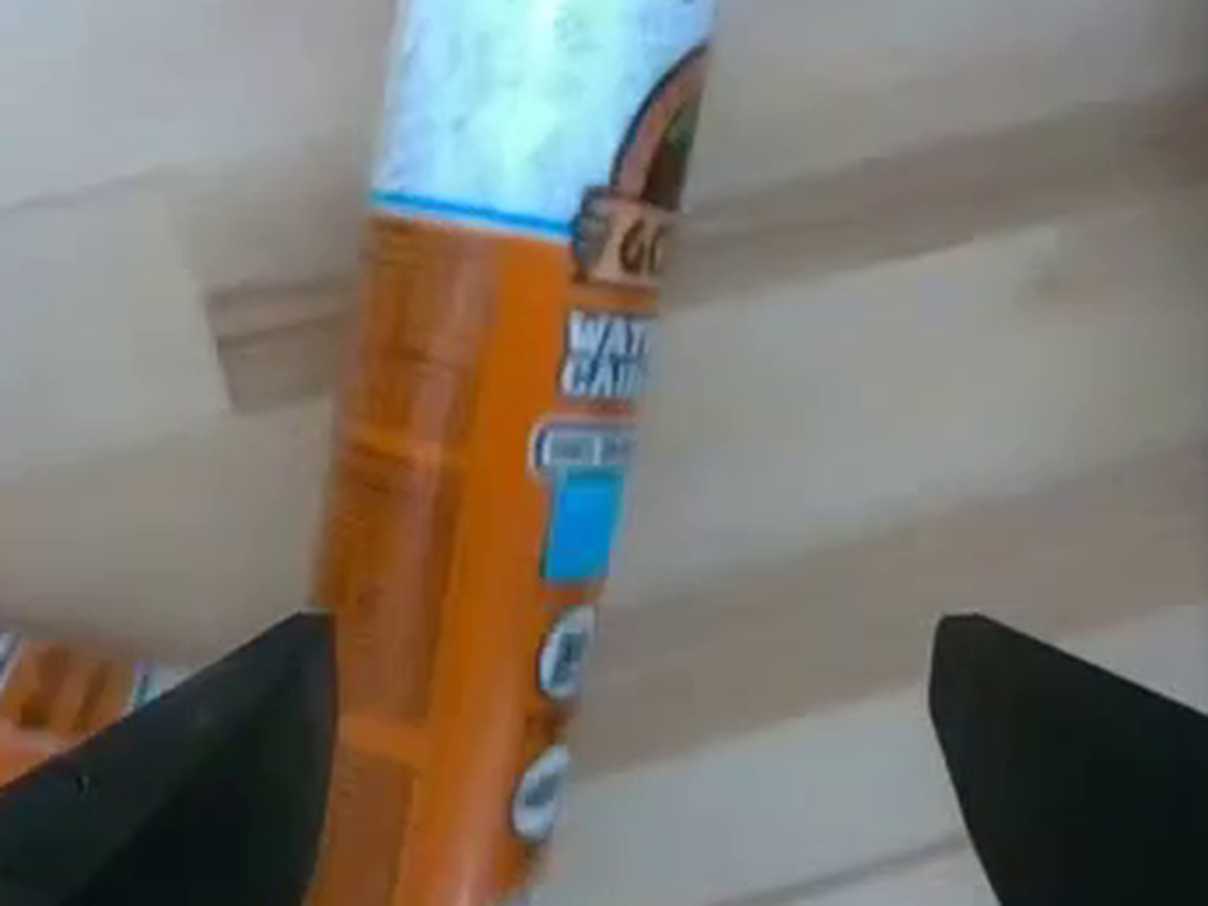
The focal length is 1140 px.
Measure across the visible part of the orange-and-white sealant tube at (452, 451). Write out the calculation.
Actual size ≈ 4.3 cm
Edge pixels: (337, 435), (625, 476)
Size in the image = √((625 − 337)² + (476 − 435)²) = 291 px
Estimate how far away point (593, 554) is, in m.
0.172
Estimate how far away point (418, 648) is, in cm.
16.1
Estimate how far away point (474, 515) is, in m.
0.160
